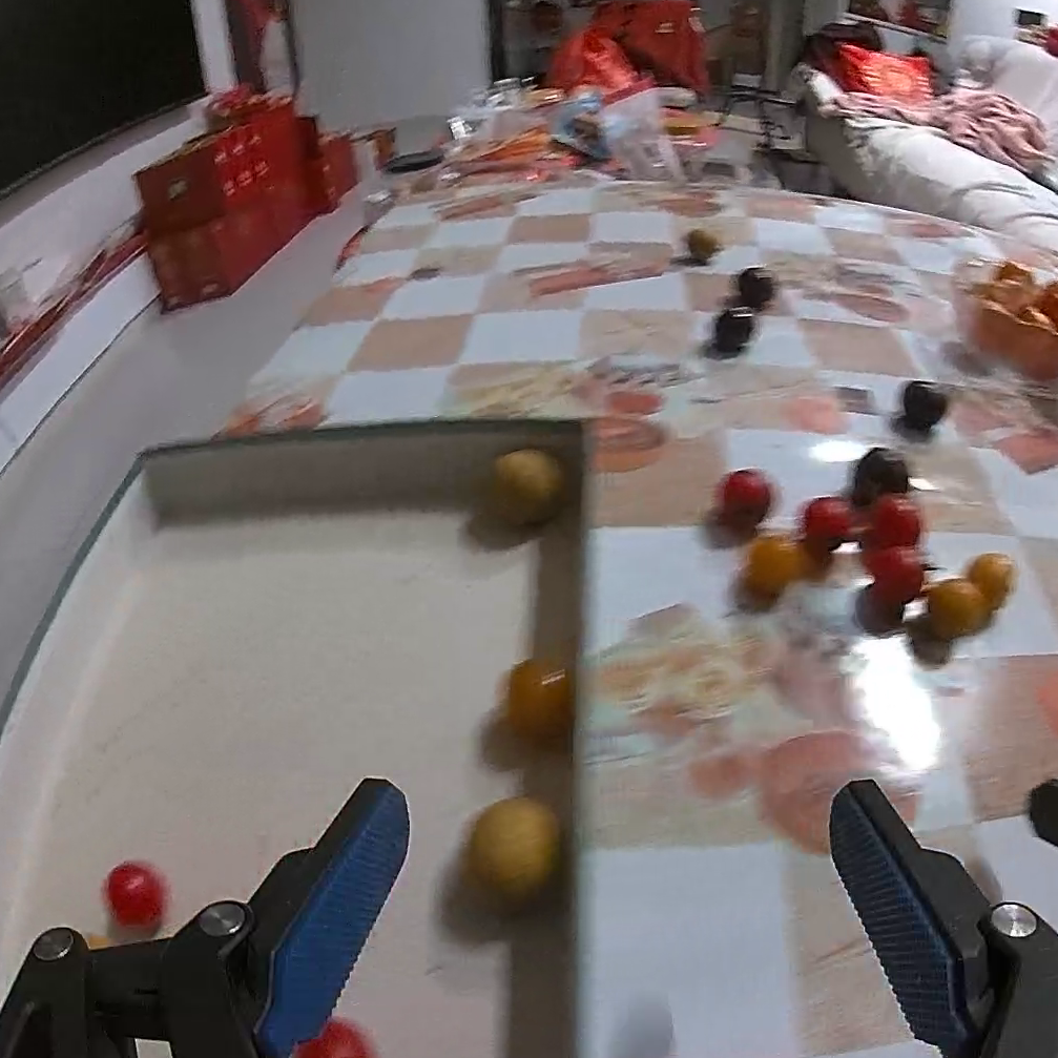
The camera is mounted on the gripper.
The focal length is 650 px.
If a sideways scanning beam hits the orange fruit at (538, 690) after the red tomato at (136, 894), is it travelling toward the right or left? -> right
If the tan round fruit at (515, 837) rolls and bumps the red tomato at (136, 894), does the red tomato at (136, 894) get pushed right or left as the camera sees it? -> left
